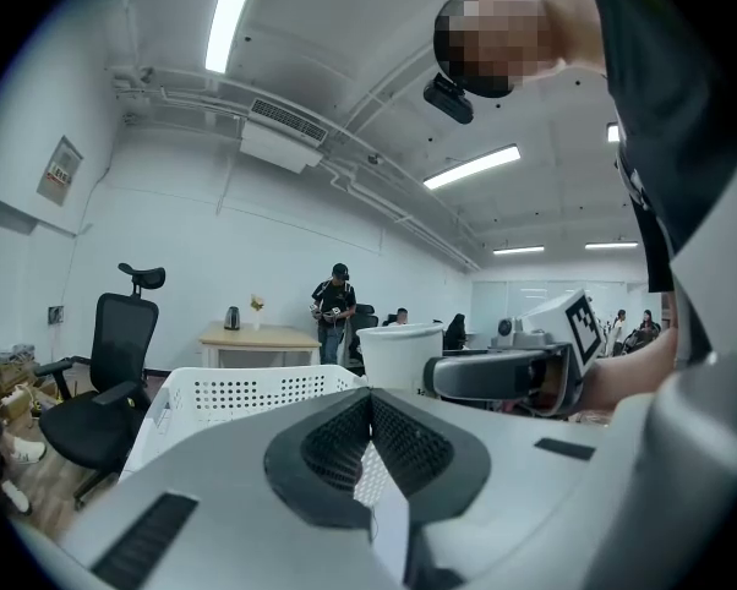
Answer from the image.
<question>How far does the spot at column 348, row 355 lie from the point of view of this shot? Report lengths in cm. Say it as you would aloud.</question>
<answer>Two hundred ninety-nine centimetres</answer>
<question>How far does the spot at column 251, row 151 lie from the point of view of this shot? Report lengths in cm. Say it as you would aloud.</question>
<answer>One hundred seventy-one centimetres</answer>
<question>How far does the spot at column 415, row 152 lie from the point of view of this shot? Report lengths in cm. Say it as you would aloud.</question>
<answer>Two hundred forty centimetres</answer>
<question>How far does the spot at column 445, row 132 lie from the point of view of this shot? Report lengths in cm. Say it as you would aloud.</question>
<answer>One hundred ninety-three centimetres</answer>
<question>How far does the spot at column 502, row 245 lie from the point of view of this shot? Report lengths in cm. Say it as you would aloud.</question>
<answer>Four hundred thirty-five centimetres</answer>
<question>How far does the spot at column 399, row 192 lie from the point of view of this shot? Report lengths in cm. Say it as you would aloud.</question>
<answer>Three hundred four centimetres</answer>
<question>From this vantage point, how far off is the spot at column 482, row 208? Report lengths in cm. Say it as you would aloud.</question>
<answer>Three hundred fifty centimetres</answer>
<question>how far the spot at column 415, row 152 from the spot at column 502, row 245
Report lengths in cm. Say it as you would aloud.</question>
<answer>Three hundred sixty-five centimetres</answer>
